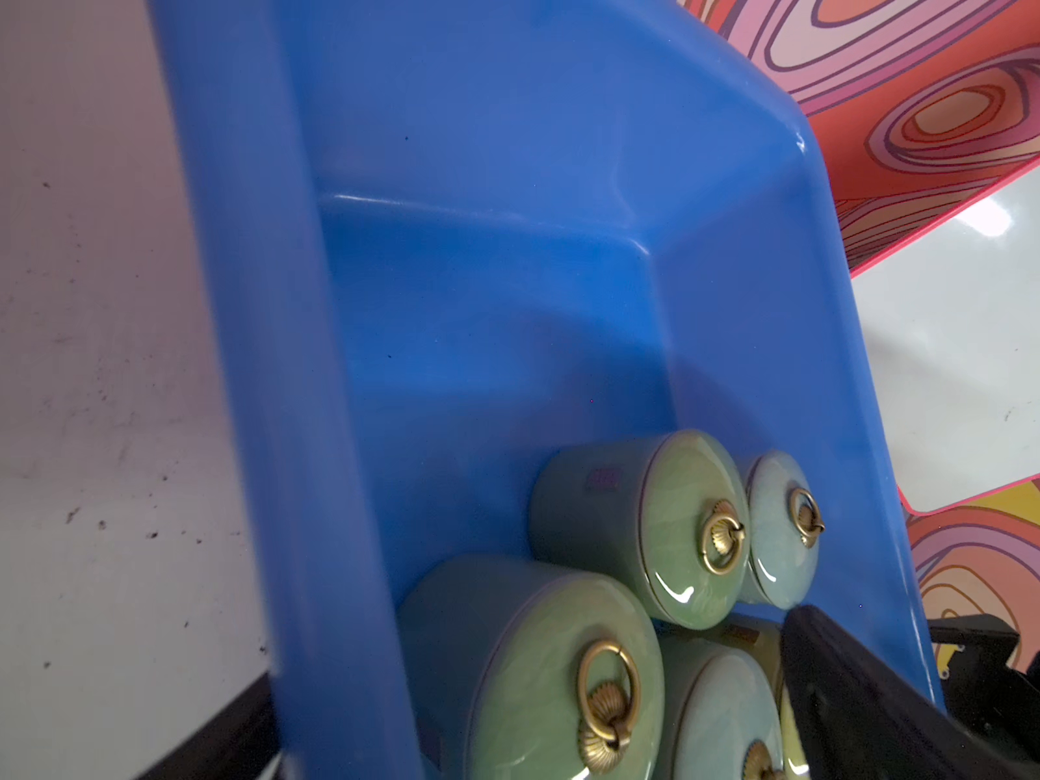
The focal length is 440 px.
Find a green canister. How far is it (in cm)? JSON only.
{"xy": [639, 513], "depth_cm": 17.3}
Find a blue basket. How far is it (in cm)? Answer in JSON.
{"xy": [513, 199], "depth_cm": 23.2}
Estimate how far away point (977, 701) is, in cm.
27.3
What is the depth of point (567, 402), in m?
0.251
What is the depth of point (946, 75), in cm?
36.1
